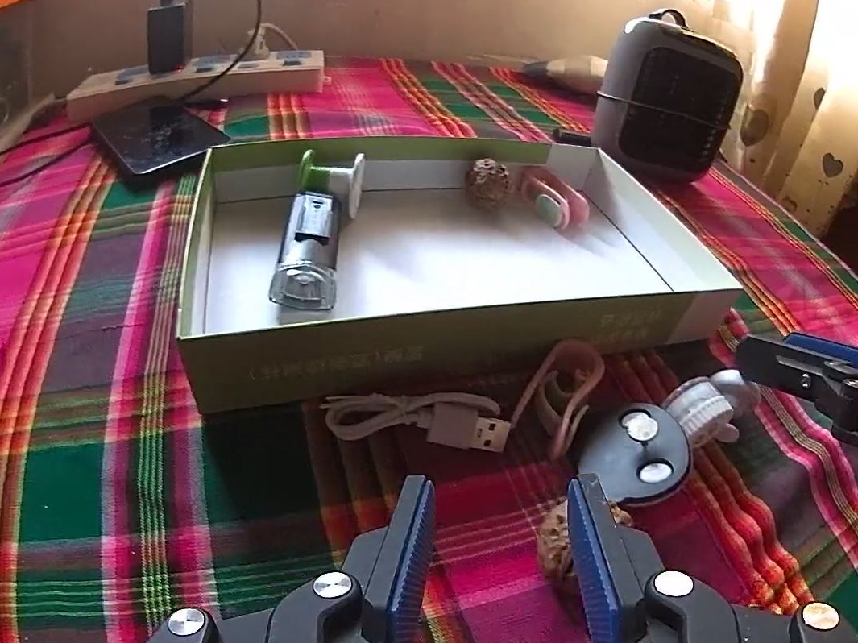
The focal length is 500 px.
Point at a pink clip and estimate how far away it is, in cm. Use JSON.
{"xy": [556, 202], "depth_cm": 27.6}
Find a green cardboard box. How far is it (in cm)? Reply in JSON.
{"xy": [453, 286], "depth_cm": 22.5}
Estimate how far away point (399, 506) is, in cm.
10.0
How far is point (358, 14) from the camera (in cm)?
46.8
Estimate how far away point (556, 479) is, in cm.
16.9
